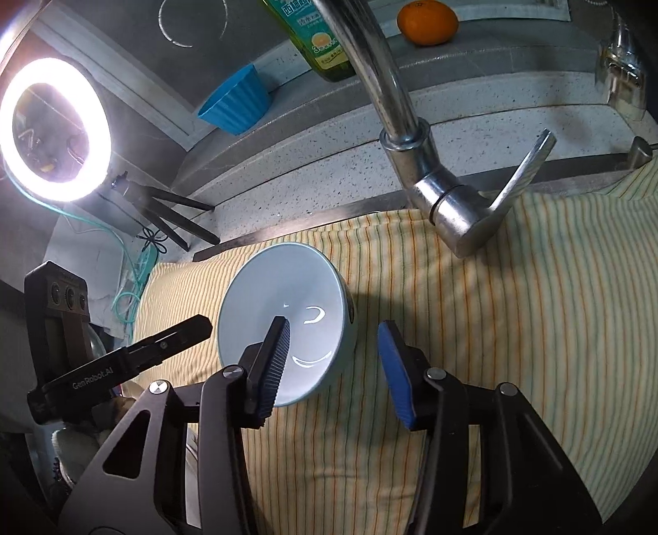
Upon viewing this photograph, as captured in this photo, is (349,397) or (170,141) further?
(170,141)

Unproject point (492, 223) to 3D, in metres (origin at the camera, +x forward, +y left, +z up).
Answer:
(0.142, -0.111, 0.027)

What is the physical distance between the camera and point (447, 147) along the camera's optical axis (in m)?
0.227

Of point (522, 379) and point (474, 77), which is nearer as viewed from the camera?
point (522, 379)

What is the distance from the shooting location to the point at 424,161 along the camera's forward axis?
0.496 ft

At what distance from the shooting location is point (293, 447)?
175mm

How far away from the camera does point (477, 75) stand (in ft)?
0.605

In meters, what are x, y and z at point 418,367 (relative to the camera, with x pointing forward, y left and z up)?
(0.082, -0.033, -0.038)

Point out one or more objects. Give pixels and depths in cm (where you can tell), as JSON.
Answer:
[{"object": "chrome faucet", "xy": [415, 136], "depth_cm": 13.9}, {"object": "ring light", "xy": [54, 127]}]

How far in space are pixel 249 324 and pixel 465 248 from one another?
0.175 meters

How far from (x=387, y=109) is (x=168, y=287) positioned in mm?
440

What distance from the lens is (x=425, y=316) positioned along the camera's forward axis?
167mm

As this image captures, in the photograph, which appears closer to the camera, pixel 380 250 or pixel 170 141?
pixel 380 250

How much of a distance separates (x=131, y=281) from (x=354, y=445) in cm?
64.3

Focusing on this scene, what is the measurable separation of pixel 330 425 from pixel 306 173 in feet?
1.018

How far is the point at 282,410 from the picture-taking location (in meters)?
0.193

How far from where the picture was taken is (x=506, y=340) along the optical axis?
13.5 centimetres

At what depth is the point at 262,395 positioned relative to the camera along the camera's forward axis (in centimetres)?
7.2
